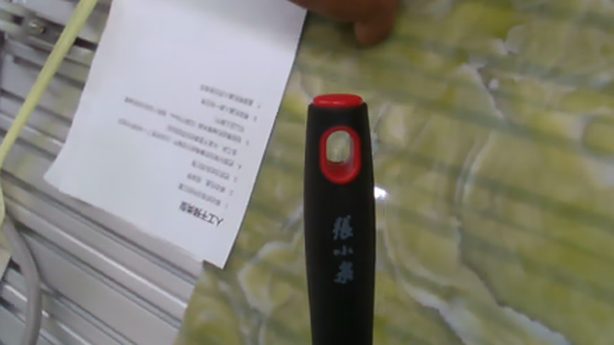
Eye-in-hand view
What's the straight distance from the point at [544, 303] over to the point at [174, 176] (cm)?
approximately 33.2 cm
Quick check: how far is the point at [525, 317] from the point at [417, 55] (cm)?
approximately 19.9 cm
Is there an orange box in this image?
no
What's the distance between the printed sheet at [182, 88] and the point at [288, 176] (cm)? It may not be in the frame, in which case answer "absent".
approximately 14.5 cm
